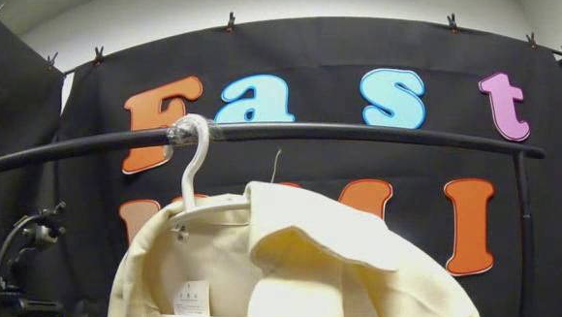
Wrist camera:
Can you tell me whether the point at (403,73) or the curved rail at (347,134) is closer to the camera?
curved rail at (347,134)
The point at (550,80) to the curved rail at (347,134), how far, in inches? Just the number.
45.9
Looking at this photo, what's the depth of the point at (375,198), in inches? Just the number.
30.8
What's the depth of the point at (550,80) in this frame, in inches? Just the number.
33.6
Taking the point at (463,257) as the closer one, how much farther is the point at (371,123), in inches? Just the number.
6.7
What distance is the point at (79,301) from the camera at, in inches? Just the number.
31.2
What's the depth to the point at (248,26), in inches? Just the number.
42.3
